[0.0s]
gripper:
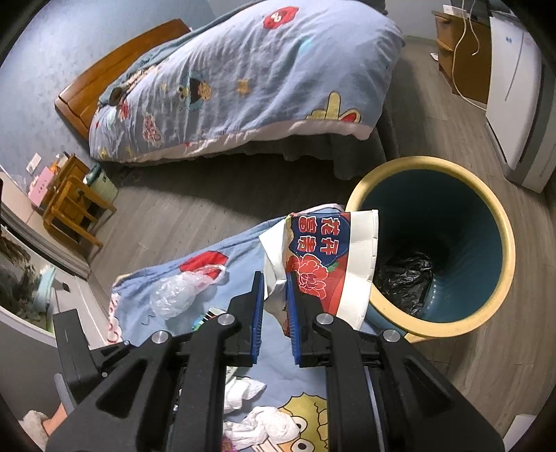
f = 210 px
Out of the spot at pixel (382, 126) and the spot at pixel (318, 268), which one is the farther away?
The spot at pixel (382, 126).

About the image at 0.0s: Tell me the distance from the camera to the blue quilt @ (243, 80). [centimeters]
Roughly 36.2 cm.

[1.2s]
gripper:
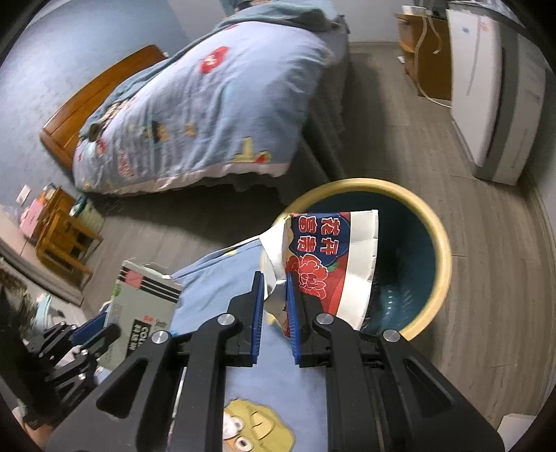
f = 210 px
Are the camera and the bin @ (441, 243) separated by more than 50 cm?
No.

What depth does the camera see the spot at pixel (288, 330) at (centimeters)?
Roughly 12.7 cm.

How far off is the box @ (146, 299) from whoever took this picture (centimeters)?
Roughly 17.8 cm.

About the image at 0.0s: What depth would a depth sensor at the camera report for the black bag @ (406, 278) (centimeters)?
Roughly 34.3 cm.

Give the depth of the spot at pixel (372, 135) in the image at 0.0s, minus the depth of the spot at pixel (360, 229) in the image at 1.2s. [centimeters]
24.1 cm.

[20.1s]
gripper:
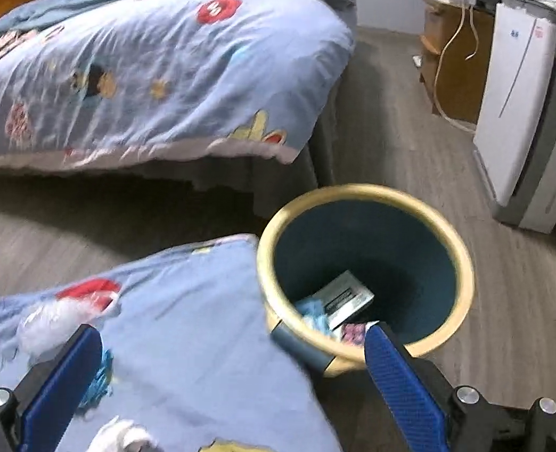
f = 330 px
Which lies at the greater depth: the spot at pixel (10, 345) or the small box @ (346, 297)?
The small box @ (346, 297).

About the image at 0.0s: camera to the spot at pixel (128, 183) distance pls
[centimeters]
Roughly 125.2 cm.

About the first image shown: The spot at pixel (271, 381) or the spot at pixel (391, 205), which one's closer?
The spot at pixel (271, 381).

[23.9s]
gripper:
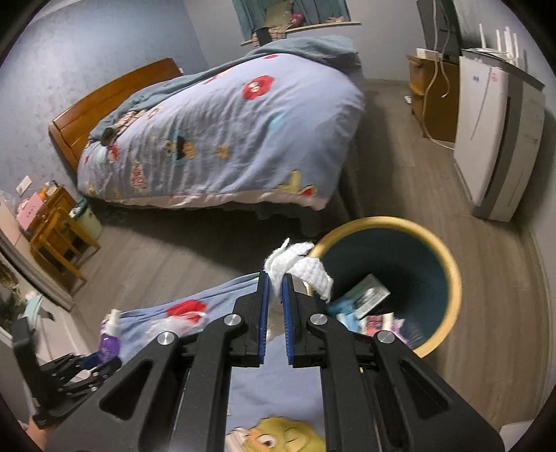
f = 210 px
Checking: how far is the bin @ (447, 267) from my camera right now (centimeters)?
Roughly 25.4 cm.

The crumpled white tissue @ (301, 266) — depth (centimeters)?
Roughly 13.6 cm.

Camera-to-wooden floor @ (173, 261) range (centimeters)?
Roughly 80.7 cm.

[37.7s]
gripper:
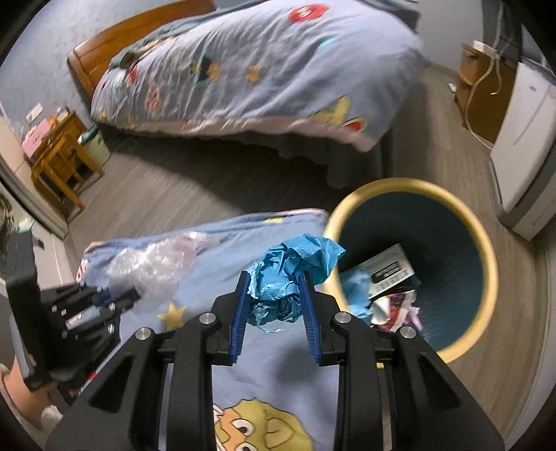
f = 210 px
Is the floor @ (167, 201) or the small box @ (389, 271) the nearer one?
The small box.

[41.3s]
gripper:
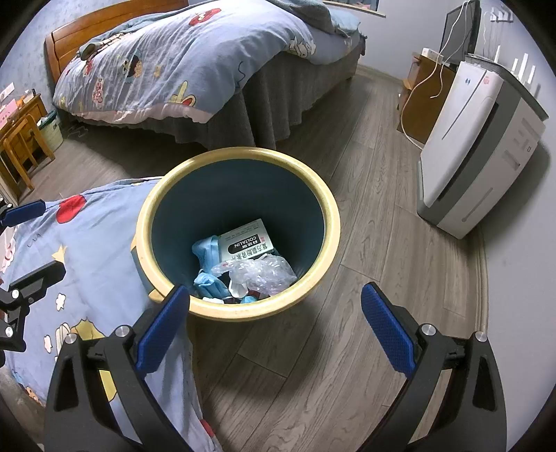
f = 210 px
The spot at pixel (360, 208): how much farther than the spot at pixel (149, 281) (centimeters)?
Roughly 42.5 cm.

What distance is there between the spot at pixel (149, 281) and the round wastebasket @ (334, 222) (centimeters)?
Roughly 22.4 cm.

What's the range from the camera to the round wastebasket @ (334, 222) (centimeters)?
Roughly 25.0 cm.

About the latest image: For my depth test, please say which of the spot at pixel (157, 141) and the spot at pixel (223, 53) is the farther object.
The spot at pixel (157, 141).

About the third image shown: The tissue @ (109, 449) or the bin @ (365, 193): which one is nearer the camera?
The tissue.

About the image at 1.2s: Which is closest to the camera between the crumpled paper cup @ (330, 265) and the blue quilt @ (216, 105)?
The crumpled paper cup.

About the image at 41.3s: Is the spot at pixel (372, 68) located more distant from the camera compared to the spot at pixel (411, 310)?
Yes.

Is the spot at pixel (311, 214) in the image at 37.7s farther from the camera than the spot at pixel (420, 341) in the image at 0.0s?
Yes.

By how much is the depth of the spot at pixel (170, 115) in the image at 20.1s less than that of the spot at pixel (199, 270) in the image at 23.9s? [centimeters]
24.2 cm.

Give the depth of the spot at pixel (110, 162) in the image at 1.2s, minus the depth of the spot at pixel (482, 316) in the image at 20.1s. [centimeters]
18.1 cm.

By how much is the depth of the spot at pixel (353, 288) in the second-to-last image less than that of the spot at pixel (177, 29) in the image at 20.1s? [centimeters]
12.6 cm.

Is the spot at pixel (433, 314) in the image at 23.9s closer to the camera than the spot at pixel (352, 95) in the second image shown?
Yes.

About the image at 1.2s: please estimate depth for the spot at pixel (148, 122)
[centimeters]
Roughly 50.8 cm.

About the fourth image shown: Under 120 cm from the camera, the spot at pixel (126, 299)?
Yes.

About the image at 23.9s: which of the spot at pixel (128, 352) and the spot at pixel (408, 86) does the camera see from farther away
The spot at pixel (408, 86).

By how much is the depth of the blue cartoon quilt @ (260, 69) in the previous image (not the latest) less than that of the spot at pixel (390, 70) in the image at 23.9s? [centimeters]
149.5 cm.

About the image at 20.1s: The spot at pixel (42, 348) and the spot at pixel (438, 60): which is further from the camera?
The spot at pixel (438, 60).

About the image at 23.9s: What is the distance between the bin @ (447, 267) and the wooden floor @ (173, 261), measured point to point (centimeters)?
Roughly 89.3 cm.

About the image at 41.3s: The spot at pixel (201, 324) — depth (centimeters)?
Roughly 41.0 cm.

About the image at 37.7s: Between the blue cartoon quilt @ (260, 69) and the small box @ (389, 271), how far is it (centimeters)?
Roughly 45.8 cm.

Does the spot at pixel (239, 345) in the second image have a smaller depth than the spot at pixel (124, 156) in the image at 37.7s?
Yes.

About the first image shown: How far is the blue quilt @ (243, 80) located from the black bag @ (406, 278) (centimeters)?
Roughly 51.1 cm.

